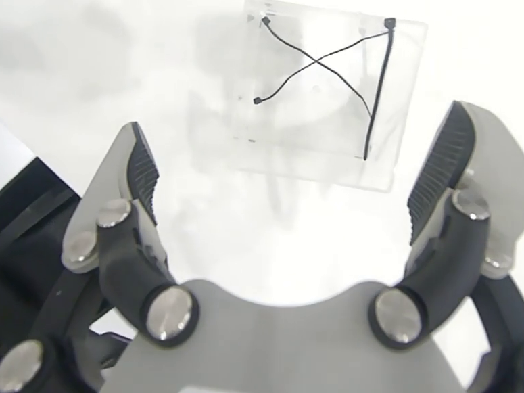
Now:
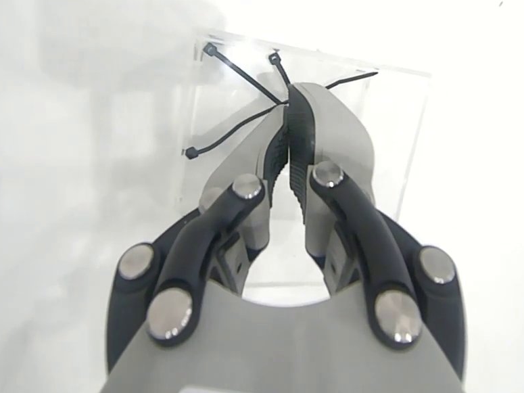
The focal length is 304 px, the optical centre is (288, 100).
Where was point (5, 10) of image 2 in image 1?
[145, 11]
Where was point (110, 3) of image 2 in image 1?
out of view
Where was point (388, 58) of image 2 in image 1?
[414, 16]
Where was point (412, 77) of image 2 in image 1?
[440, 31]
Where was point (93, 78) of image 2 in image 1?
[194, 50]
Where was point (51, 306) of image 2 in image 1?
[179, 205]
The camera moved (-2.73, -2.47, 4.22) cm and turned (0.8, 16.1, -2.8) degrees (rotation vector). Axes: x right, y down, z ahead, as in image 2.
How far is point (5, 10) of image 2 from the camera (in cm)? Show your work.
Same point in image 1: (145, 11)
Lens distortion: small
With the camera's turn undone = (145, 11) rotated by (-0.8, -16.1, 2.8) degrees = (28, -12)
Disparity in x = 28 − 5 = 23 px
Pixels from centre = 28 − 288 = -260 px
Depth = (focal length × move right − pixels from centre × move ahead) ÷ disparity = (304 × (-2.73) − (-260) × 4.22) ÷ 23 = (-829.92 − (-1097.2)) ÷ 23 = 267.28 ÷ 23 = 11.6 cm
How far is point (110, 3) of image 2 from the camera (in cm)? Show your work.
Same point in image 1: out of view, so can't triangulate
Depth by eye ≈ 12.5 cm
